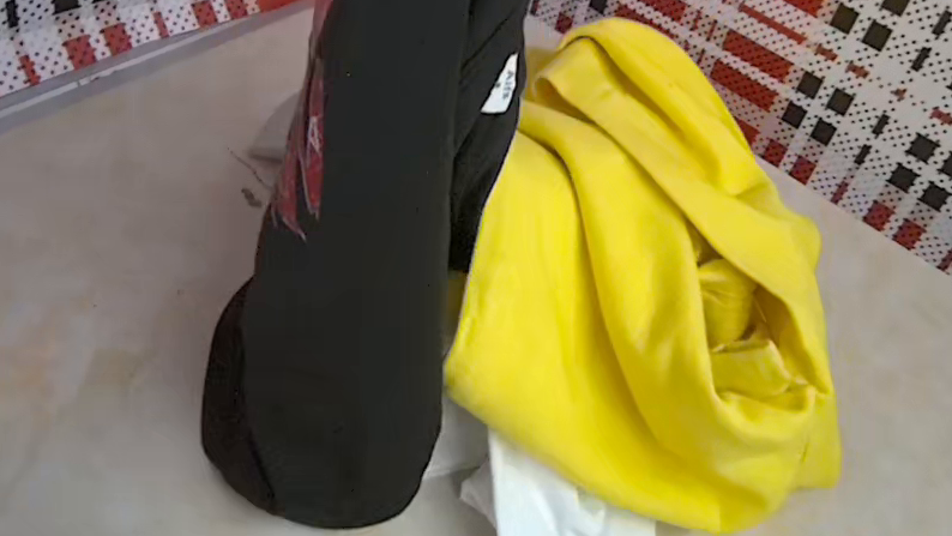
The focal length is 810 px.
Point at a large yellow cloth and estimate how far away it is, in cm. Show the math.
Location: (639, 347)
Endpoints: (608, 501), (734, 124)
Apparent span = √((734 - 608)² + (501 - 124)²) = 397 px
Physical span ≈ 21.7 cm
Distance from the camera = focal length · physical span / apparent span = 810 · 21.7 / 397 = 44.3 cm
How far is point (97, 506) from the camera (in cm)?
38.7
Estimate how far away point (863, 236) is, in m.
0.702
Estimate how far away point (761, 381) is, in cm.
39.3
